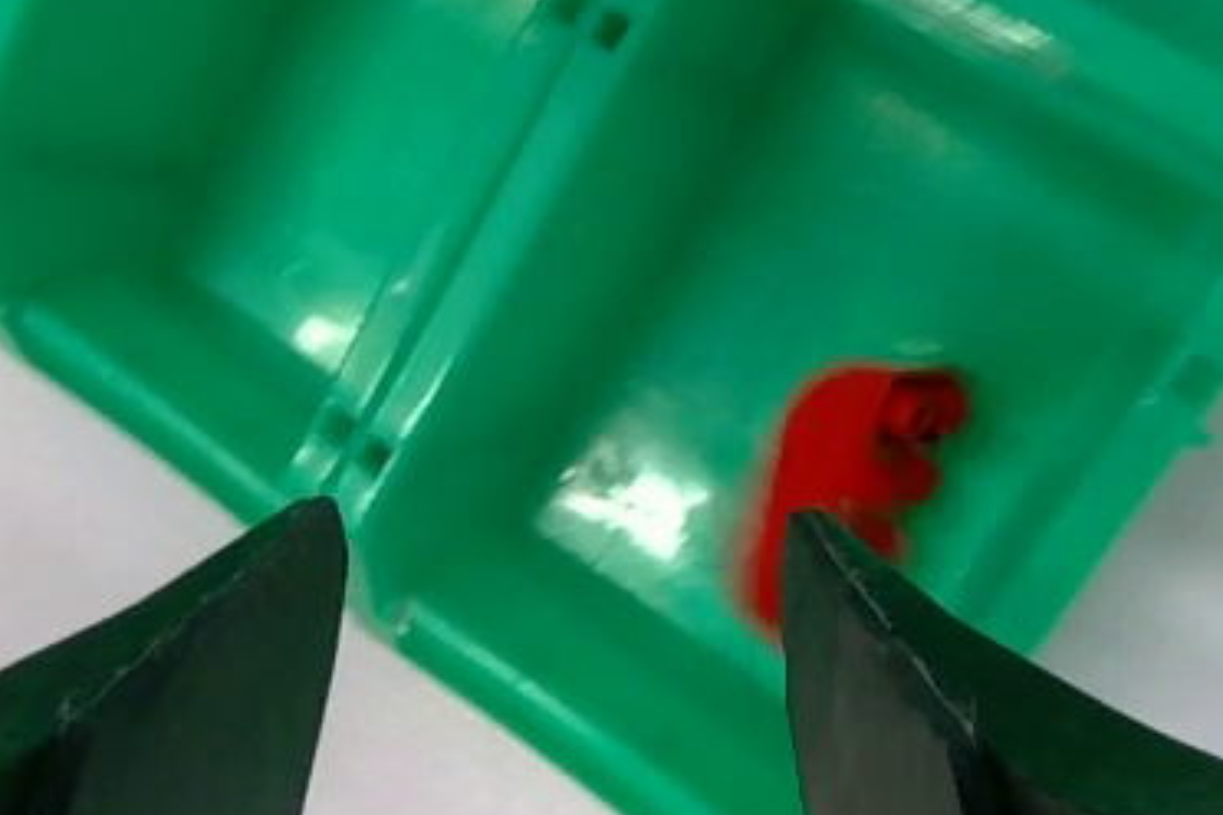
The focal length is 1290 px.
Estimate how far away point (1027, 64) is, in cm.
19.5
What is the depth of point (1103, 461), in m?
0.202
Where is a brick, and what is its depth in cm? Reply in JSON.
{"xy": [846, 474], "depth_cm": 26.0}
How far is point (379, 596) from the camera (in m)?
0.268
